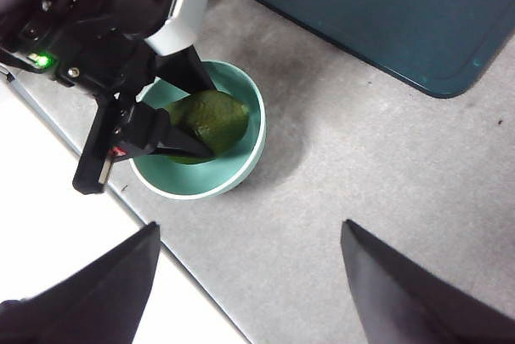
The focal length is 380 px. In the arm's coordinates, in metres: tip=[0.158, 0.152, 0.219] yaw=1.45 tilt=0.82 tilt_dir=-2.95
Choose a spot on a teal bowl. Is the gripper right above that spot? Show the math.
Teal bowl: pixel (176, 180)
Where the gripper would land: (329, 273)
Gap right in the picture ≈ -0.118 m
Gap up in the picture ≈ 0.073 m
Picture right, in the arm's axes = (cos(yaw), sin(yaw)) = (cos(1.45), sin(1.45)) = (0.121, 0.993)
Picture up, in the arm's axes = (-sin(yaw), cos(yaw)) = (-0.993, 0.121)
Move = gap right × picture right + gap up × picture up = -0.118 × (0.121, 0.993) + 0.073 × (-0.993, 0.121) = (-0.087, -0.108) m
Target = tip + move = (0.158, 0.152) + (-0.087, -0.108) = (0.071, 0.044) m
Length of the move = √((-0.087)² + (-0.108)²) = 0.139 m
Lined up (within 0.02 m)? 0.139 ≥ 0.02, so no
